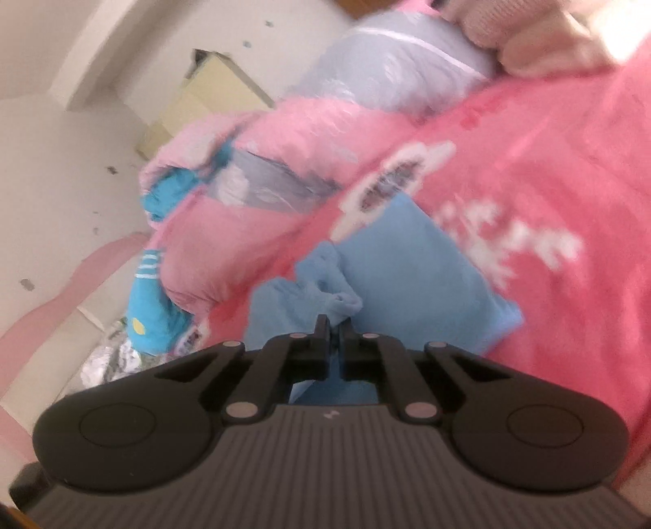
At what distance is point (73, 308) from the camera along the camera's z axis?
1.00 meters

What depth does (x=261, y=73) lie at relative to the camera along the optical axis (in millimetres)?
2314

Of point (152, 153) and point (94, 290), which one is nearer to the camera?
point (94, 290)

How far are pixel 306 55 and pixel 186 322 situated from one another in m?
2.40

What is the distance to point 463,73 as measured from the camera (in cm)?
46.2

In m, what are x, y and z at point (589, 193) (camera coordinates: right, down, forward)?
(0.165, -0.037, 0.139)

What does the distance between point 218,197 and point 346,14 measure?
2.37 meters

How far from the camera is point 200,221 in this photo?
2.179 feet

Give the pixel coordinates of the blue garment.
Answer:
(407, 265)

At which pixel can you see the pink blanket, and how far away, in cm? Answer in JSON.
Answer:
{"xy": [549, 162], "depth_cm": 19.3}

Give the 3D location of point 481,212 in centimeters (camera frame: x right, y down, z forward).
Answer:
(12.0, -3.1, 22.2)

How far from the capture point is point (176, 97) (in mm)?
1937

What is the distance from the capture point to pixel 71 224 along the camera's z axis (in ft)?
4.23

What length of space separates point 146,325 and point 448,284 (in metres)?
0.82

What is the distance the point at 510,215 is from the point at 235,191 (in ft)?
1.84

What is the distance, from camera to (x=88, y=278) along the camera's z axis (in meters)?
1.17

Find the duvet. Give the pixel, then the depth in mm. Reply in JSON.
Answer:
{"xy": [243, 183], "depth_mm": 624}

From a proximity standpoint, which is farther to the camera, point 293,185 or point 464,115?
point 293,185

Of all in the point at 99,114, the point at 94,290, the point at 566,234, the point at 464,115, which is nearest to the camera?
the point at 566,234

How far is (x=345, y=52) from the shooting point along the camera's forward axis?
0.50 metres
